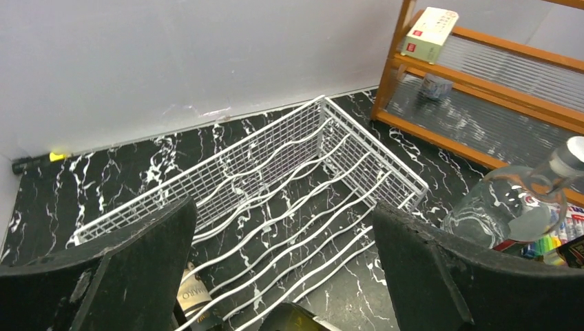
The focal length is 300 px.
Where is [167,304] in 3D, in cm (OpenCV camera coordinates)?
(-4.6, 5.3, 11.4)

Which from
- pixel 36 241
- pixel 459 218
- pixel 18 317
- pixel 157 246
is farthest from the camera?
pixel 36 241

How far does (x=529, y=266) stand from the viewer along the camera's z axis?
0.212 feet

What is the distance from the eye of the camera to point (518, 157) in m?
0.552

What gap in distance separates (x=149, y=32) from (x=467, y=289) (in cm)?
54.0

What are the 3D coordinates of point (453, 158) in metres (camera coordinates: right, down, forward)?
(0.314, -0.018, 0.557)

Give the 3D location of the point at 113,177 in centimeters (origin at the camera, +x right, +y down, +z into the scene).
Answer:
(-32.3, 1.7, 55.2)

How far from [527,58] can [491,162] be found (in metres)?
0.175

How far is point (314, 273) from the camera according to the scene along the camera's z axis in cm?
44.4

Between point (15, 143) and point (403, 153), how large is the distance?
2.417 ft

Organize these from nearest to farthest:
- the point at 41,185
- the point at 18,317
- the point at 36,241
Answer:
1. the point at 18,317
2. the point at 36,241
3. the point at 41,185

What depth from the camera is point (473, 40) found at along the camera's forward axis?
51.0 centimetres

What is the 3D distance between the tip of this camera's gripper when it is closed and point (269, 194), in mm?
369

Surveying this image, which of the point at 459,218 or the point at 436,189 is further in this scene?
the point at 436,189

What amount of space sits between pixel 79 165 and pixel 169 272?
578mm

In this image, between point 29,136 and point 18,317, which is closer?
point 18,317

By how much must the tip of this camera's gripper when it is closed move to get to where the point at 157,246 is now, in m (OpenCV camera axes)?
(-0.044, 0.010, -0.043)

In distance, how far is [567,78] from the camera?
0.456 metres

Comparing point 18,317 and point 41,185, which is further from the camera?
point 41,185

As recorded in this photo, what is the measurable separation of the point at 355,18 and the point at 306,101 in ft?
0.641

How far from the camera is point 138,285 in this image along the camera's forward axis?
93mm

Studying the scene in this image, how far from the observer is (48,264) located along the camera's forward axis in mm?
67

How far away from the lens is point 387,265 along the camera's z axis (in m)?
0.126

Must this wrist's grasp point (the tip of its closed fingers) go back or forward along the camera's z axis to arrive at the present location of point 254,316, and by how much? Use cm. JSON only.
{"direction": "forward", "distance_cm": 26.6}

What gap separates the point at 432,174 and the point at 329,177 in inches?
7.41

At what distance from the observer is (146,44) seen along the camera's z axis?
0.486 meters

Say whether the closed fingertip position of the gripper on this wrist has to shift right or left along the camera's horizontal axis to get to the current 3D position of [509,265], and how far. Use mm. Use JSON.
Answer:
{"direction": "right", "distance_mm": 52}
